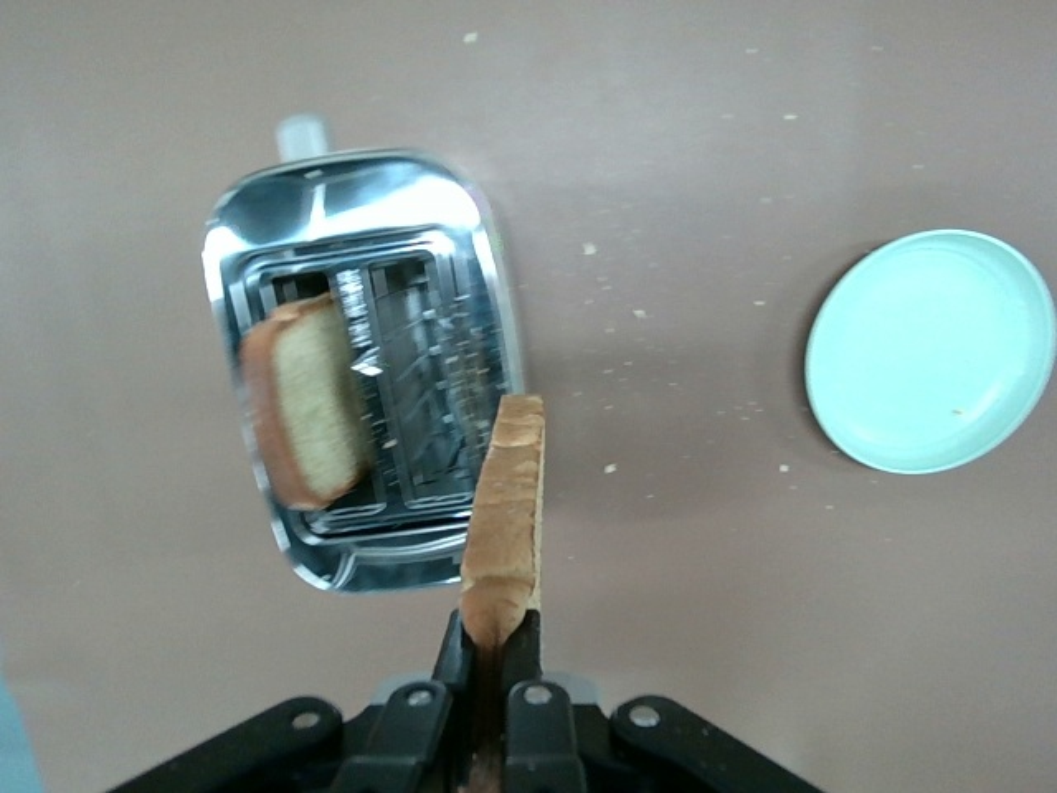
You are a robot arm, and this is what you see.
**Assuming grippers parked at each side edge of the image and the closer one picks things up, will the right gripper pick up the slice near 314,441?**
no

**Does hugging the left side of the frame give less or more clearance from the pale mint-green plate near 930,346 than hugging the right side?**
more

